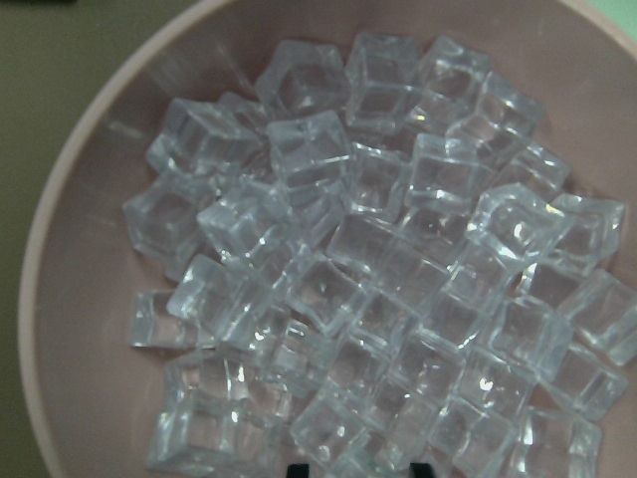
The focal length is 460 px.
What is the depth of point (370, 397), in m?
0.164
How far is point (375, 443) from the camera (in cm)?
16.1
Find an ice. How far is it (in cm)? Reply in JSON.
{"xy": [381, 69], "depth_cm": 15.4}
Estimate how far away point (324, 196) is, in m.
0.163
